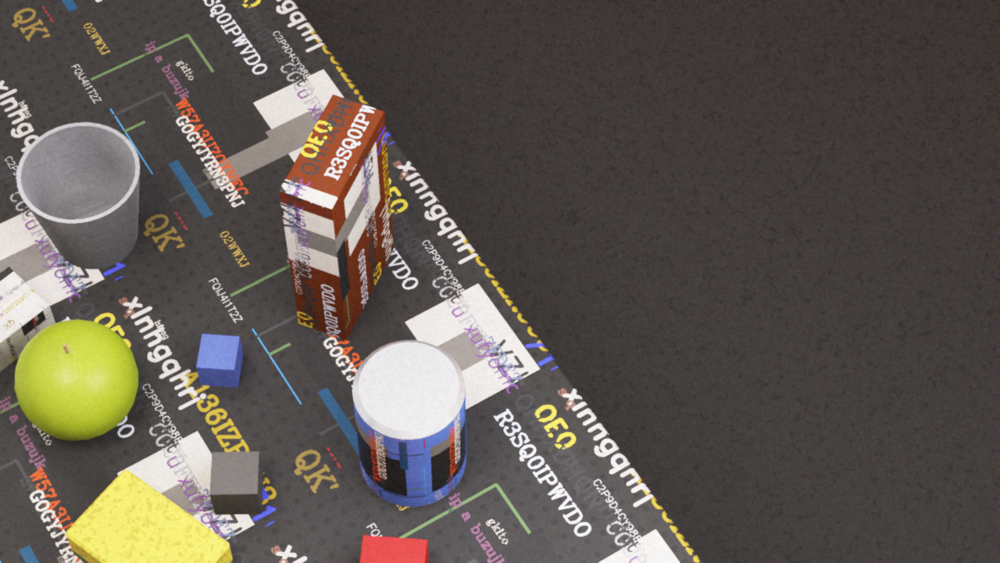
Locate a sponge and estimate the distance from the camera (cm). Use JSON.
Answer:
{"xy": [142, 528], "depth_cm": 135.8}

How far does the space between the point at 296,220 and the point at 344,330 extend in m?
0.131

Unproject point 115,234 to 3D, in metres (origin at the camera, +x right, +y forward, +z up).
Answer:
(-0.277, 1.463, 0.034)

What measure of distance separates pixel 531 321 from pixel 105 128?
3.390ft

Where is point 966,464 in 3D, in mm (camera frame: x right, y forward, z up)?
(538, 2341, -211)

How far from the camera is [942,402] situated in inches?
93.84

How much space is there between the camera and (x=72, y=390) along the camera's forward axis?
1368 millimetres

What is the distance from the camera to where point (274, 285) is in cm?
149.6

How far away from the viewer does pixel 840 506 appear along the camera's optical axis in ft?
7.585

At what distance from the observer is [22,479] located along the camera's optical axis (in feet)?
4.631

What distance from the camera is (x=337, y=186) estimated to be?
1.333m

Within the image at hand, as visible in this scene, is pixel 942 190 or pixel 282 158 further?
pixel 942 190

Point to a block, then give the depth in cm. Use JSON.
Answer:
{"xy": [219, 360], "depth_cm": 143.2}

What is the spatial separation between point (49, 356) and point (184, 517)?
5.62 inches

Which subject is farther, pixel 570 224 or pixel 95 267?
pixel 570 224

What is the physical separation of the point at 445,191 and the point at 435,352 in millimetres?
1203

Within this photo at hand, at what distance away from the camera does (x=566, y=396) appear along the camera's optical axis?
1.449 meters

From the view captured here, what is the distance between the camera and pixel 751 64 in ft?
8.669
